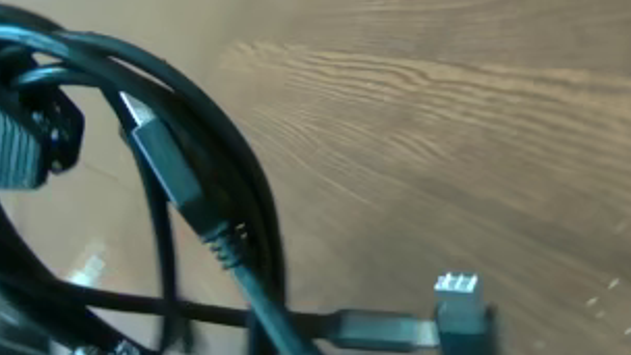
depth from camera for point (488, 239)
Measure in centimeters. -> 31.0 cm
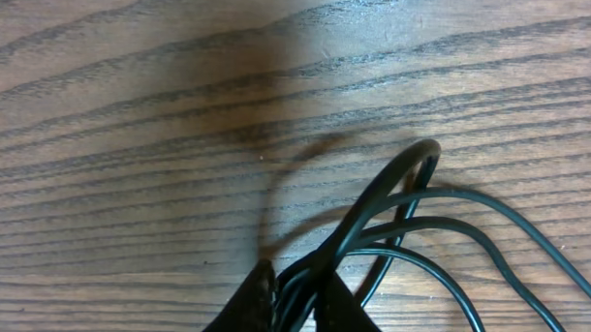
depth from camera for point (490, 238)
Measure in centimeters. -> 13.8 cm
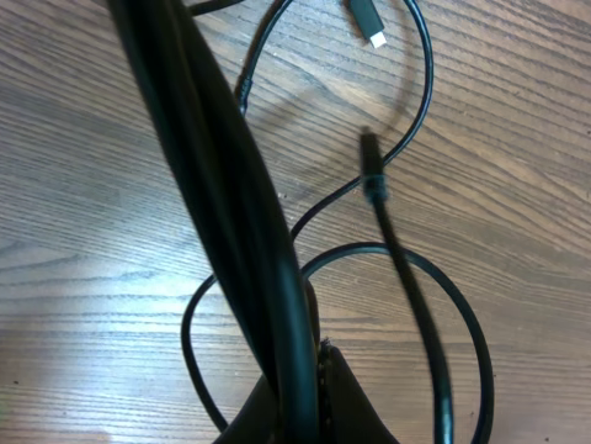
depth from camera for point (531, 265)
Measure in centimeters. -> 34.8 cm
